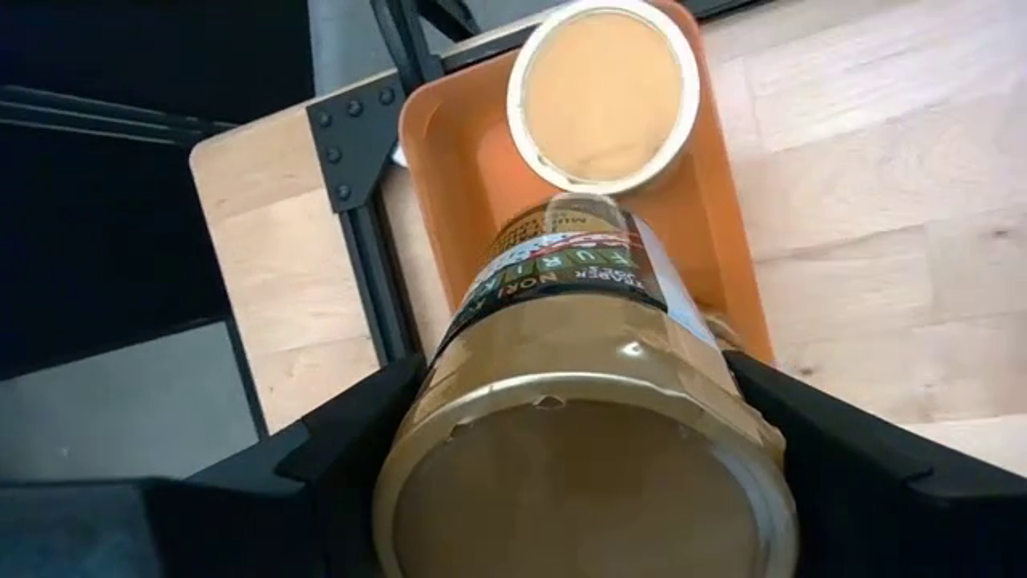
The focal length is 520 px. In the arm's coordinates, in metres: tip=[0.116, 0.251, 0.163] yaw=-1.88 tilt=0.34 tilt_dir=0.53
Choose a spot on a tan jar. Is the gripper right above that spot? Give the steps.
Tan jar: pixel (586, 400)
Going straight down, the gripper lands at: (565, 384)
Gap right in the picture ≈ 0.010 m
Gap up in the picture ≈ 0.011 m (measured in the arm's xy plane; from this camera angle, the point appears below the landing spot)
Picture right, in the arm's axes = (cos(yaw), sin(yaw)) = (cos(-1.88), sin(-1.88)) = (-0.304, -0.953)
Picture up, in the arm's axes = (-sin(yaw), cos(yaw)) = (0.953, -0.304)
Move = gap right × picture right + gap up × picture up = 0.010 × (-0.304, -0.953) + 0.011 × (0.953, -0.304) = (0.007, -0.013) m
New position = tip + move = (0.116, 0.251) + (0.007, -0.013) = (0.123, 0.238) m
Distance to move = √(0.007² + (-0.013)²) = 0.015 m
Lined up (within 0.02 m)? 0.015 < 0.02, so yes
